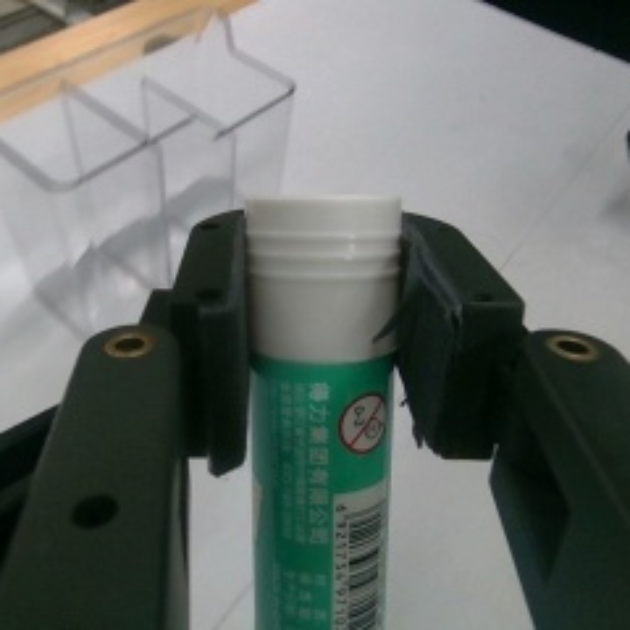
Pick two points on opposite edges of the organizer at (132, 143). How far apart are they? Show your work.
True span ~ 13.3 cm
Edge pixels: (11, 229), (290, 112)
Span in the image = sqrt((290 - 11)**2 + (229 - 112)**2) = 303 px
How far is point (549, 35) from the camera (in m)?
0.51
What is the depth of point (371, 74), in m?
0.43
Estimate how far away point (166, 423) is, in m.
0.06
